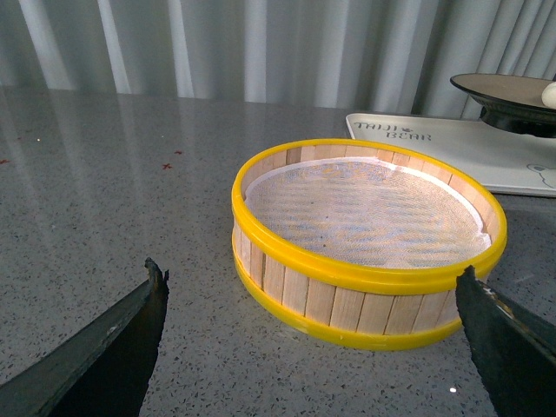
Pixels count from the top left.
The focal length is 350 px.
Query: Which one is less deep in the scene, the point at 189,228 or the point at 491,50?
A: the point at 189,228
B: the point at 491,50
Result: A
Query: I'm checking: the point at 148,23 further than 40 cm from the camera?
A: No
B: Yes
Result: B
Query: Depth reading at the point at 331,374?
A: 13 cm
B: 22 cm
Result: B
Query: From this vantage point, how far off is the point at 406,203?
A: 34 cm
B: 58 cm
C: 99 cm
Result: A
